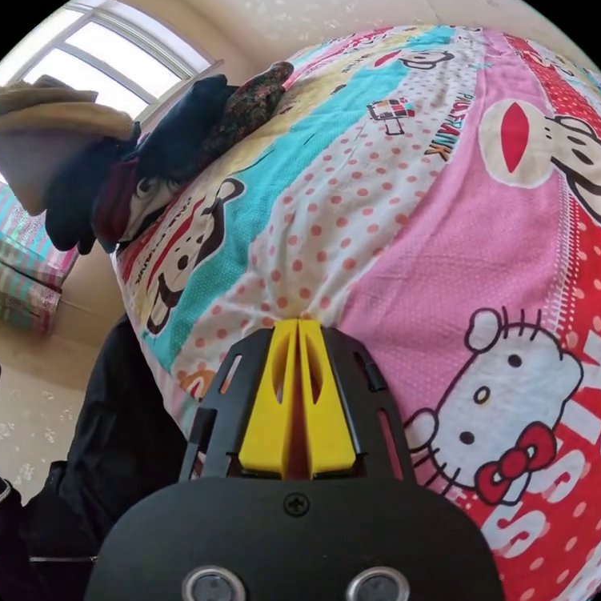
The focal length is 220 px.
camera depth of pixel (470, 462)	7cm
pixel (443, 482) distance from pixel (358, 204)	21cm
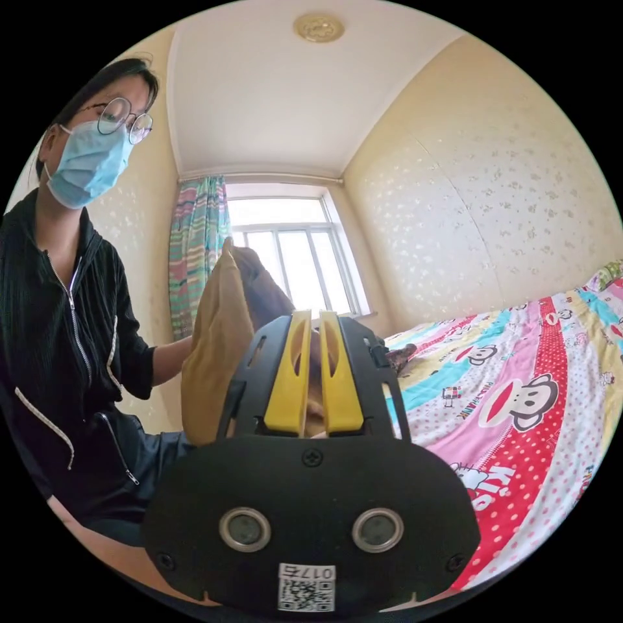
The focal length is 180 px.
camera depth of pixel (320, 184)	266cm
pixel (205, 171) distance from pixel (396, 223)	290cm
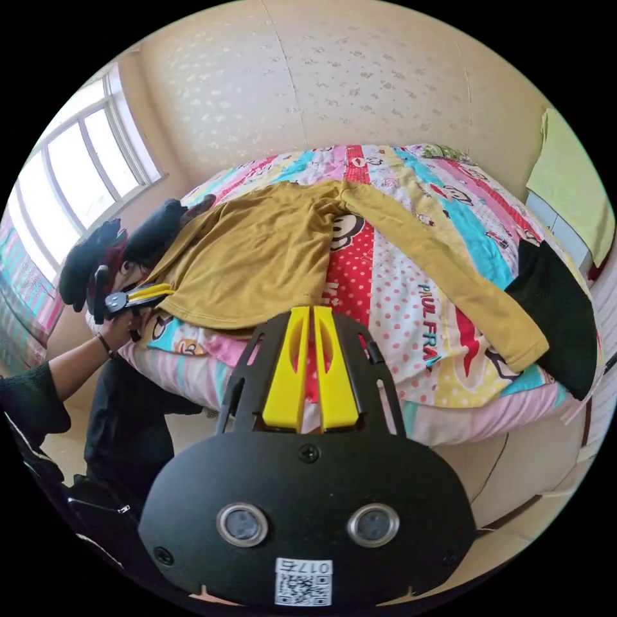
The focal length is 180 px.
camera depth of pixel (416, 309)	27cm
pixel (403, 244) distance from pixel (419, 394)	30cm
